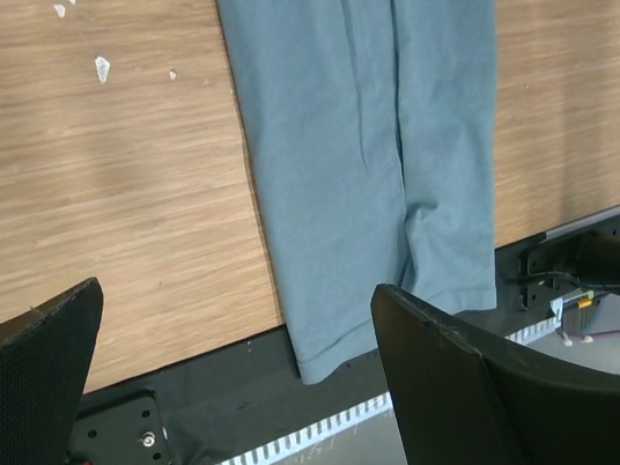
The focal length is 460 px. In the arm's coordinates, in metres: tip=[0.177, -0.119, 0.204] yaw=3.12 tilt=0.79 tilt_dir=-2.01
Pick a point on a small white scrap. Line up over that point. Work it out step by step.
Small white scrap: at (102, 65)
Going straight down, the gripper lands at: (139, 213)
Gap right in the picture ≈ -0.021 m
Gap up in the picture ≈ 0.100 m
Picture right, in the arm's axes = (cos(yaw), sin(yaw)) = (cos(3.12), sin(3.12)) = (-1.000, 0.022)
Picture up, in the arm's axes = (-sin(yaw), cos(yaw)) = (-0.022, -1.000)
Move = gap right * picture right + gap up * picture up = -0.021 * (-1.000, 0.022) + 0.100 * (-0.022, -1.000) = (0.019, -0.100) m
Target = tip + move = (0.177, -0.119) + (0.019, -0.100) = (0.196, -0.219) m
Distance to move = sqrt(0.019^2 + (-0.100)^2) = 0.102 m
Already lined up (within 0.02 m)? 0.102 >= 0.02, so no
